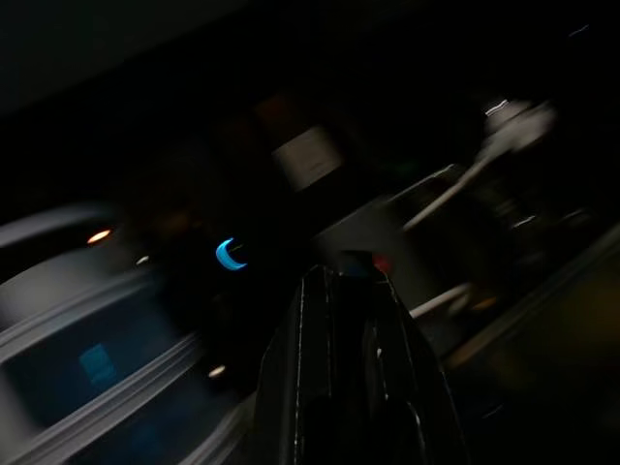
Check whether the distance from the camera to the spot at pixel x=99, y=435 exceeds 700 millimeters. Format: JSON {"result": false}
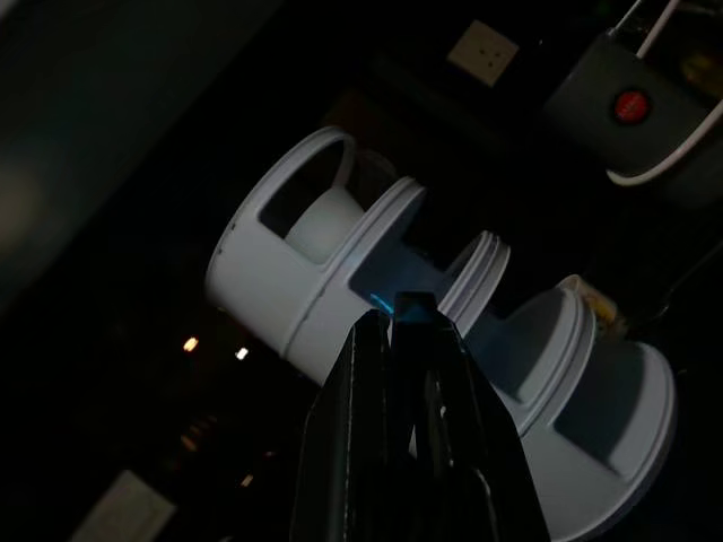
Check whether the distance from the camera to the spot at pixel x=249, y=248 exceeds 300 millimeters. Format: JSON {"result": true}
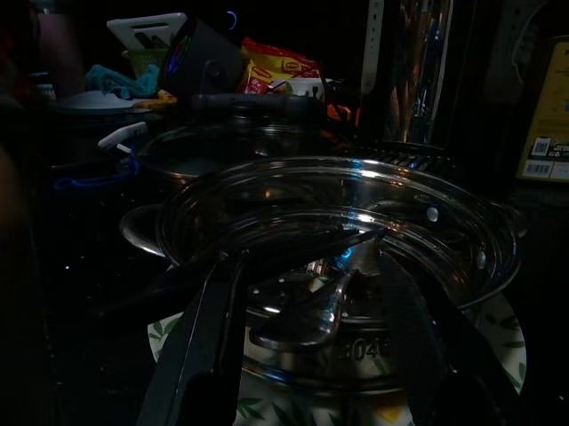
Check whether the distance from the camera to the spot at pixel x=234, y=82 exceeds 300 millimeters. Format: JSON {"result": true}
